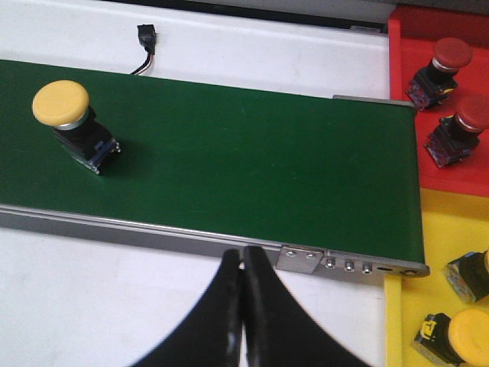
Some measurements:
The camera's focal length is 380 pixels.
For a straight-on approach to the yellow button seen at (59, 103), shift the end effector 127 millimeters to the left and 26 millimeters up.
For a straight-on approach to the red mushroom-head button seen at (452, 53), shift the end effector 201 millimeters to the right and 51 millimeters up.
Compared with the fingertips, the yellow tray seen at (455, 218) sits off to the side by 205 millimeters to the right.
Along where the gripper points, the separation between its tips and the yellow button seen at (59, 103) is 158 millimeters.
To be level with the red mushroom-head button seen at (452, 53), the gripper must still advance 292 millimeters.
